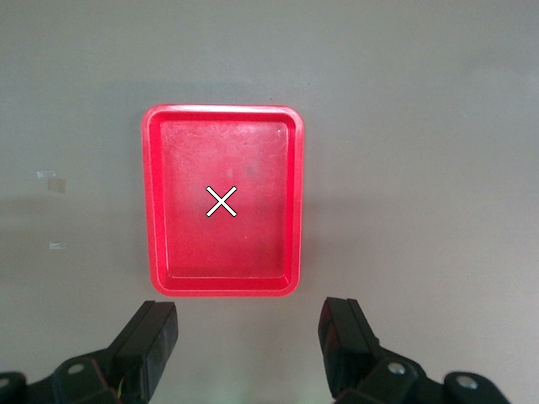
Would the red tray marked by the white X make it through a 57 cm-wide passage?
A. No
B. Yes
B. Yes

